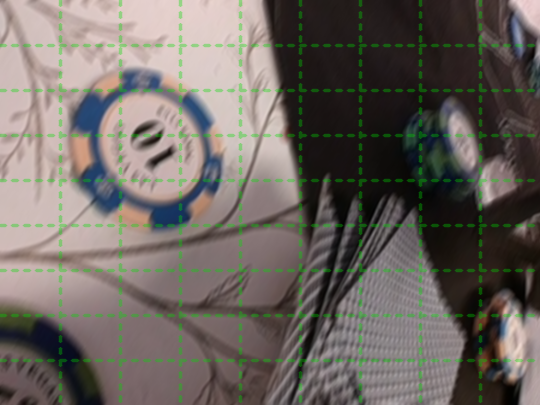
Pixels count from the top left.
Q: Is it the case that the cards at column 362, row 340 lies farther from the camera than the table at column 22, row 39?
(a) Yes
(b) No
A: a
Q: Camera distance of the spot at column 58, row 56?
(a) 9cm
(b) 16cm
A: a
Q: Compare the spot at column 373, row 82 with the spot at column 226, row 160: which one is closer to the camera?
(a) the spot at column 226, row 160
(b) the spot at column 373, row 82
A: a
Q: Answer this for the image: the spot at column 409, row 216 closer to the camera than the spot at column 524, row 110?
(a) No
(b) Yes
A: b
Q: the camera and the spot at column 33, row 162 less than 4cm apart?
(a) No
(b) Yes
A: a
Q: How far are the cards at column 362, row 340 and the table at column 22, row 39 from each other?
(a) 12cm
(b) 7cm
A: a
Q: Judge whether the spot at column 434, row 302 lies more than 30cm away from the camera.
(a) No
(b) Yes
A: a
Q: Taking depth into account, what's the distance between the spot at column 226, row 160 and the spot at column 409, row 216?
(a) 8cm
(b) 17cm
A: a
